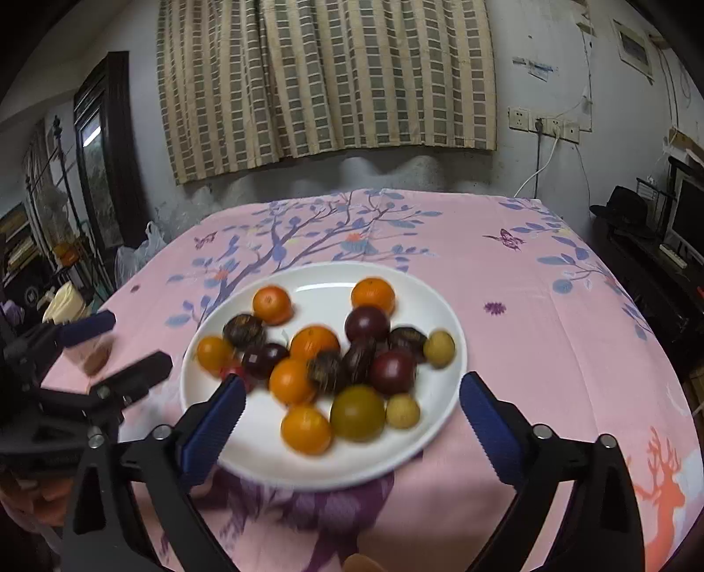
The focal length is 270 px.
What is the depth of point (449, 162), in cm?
90.2
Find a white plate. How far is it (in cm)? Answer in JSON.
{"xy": [255, 453], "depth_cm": 16.9}
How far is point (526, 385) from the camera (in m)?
0.191
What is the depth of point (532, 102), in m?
0.660
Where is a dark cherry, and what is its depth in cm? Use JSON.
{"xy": [365, 320], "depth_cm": 23.2}
